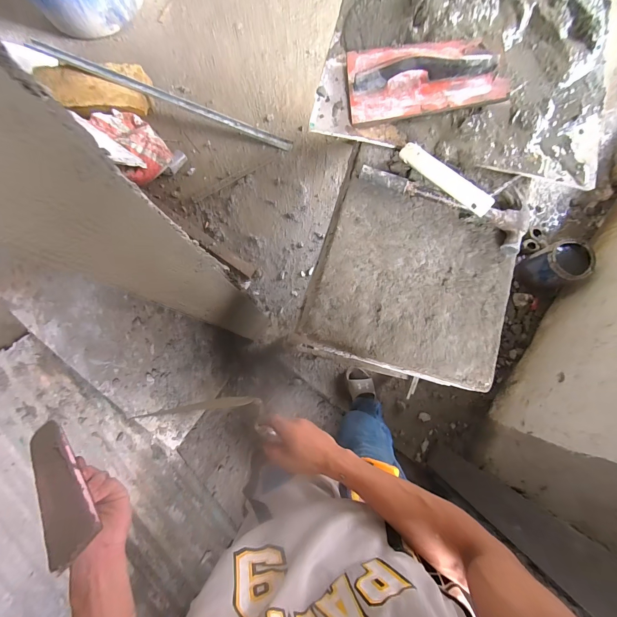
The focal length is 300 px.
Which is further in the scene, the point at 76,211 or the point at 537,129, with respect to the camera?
the point at 537,129

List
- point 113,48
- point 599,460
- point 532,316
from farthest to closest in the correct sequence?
point 113,48
point 532,316
point 599,460

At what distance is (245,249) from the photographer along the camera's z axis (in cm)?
144.4

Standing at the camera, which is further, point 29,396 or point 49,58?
point 49,58

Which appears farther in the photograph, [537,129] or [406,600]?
[537,129]

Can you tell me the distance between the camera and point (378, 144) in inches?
23.72

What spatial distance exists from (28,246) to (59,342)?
1473mm

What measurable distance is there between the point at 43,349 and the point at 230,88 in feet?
5.33

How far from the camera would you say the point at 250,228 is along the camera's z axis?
4.793 ft

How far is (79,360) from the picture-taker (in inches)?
53.86

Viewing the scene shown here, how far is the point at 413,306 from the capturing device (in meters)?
0.55

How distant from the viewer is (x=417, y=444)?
1.24 meters

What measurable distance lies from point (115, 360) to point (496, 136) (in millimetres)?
1576

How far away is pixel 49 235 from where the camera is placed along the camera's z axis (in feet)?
0.84

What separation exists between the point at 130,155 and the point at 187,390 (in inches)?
41.82

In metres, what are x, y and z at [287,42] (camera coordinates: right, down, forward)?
(-0.119, -1.500, 1.686)

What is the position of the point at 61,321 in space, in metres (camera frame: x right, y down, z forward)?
(-1.170, 0.063, 1.412)

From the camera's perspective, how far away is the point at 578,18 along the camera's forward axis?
0.62m

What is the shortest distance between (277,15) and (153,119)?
0.96 meters

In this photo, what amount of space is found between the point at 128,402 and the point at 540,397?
1.61 m

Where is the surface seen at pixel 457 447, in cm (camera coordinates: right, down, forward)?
(59.8, 55.7, 120.2)

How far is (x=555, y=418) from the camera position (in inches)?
35.66

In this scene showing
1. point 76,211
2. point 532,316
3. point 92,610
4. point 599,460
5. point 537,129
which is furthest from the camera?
point 532,316
